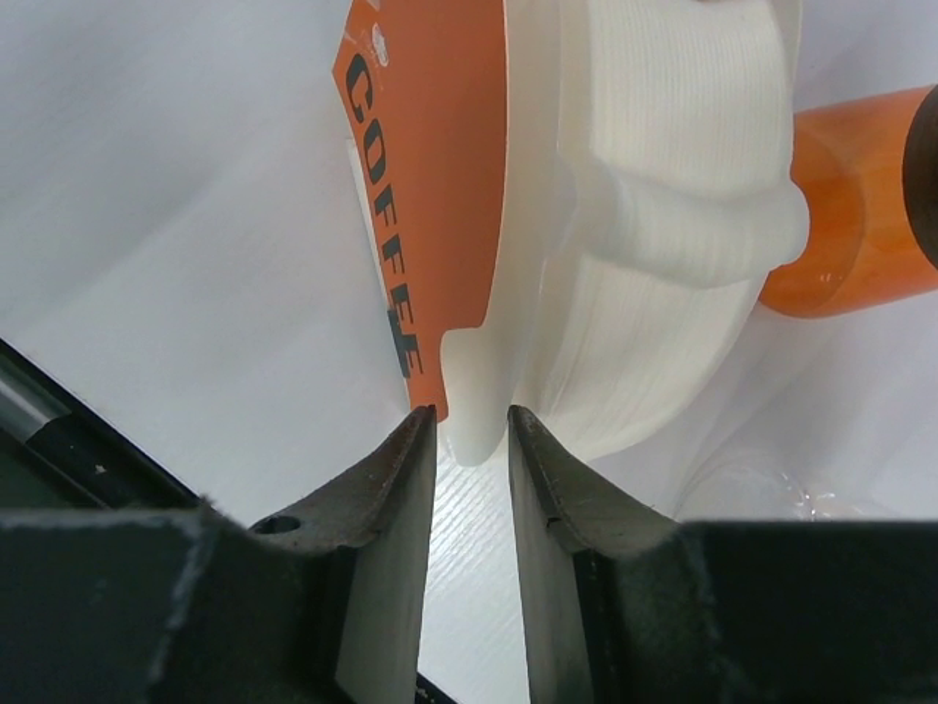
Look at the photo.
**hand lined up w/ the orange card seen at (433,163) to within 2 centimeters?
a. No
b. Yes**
a

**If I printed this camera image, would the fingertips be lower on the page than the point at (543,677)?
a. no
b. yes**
a

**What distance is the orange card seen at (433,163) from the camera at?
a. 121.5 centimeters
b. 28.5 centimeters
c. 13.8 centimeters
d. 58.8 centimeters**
c

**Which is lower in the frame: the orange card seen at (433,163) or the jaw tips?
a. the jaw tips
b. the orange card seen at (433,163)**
a

